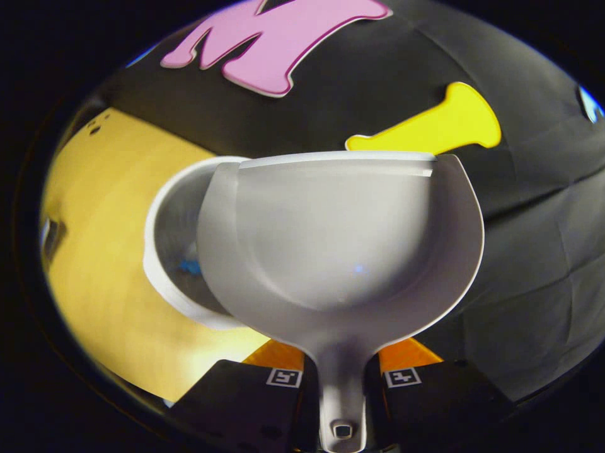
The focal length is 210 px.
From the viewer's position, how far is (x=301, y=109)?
39.7 centimetres

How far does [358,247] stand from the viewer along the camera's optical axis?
0.468 ft

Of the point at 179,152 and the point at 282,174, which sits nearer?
the point at 282,174

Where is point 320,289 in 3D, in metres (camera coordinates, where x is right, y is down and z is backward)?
(0.012, 0.053, -0.142)

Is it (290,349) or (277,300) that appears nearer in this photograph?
(290,349)

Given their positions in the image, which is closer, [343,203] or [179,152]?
[343,203]

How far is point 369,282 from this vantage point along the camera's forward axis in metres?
0.135

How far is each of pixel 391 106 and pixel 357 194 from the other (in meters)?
0.340

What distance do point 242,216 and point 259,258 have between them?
42mm

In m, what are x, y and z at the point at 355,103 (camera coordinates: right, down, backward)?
(0.099, -0.303, -0.346)

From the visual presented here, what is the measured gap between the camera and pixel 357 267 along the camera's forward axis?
0.140 m

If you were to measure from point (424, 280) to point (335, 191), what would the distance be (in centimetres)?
10.2

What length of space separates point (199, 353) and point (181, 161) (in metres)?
0.619

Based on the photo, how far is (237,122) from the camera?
0.462m

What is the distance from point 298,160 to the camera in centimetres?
15.8

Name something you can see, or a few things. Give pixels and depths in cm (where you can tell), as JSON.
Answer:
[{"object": "grey dustpan", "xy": [343, 239], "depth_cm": 14.6}, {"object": "black cloth wall", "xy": [539, 251]}, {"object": "small blue scrap", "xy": [190, 267]}]

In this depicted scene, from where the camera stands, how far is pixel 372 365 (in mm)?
70

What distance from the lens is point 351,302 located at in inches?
5.22
